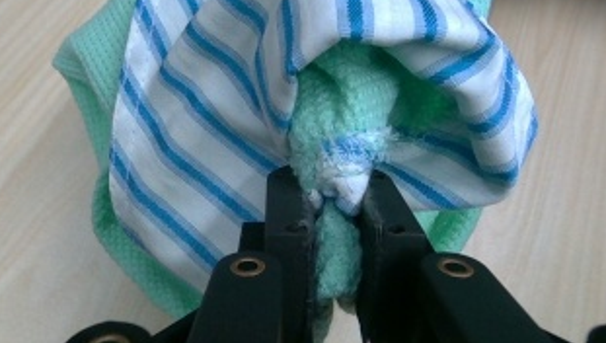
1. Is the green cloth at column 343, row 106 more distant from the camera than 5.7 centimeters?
yes
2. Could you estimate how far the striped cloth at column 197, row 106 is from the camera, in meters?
0.098 meters
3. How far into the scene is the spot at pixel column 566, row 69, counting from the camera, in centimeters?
26.9 centimeters
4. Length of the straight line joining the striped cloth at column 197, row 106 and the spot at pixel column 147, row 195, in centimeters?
2.4 centimeters
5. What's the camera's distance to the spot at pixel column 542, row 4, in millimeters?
286 millimeters
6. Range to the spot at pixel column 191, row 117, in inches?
3.9 inches
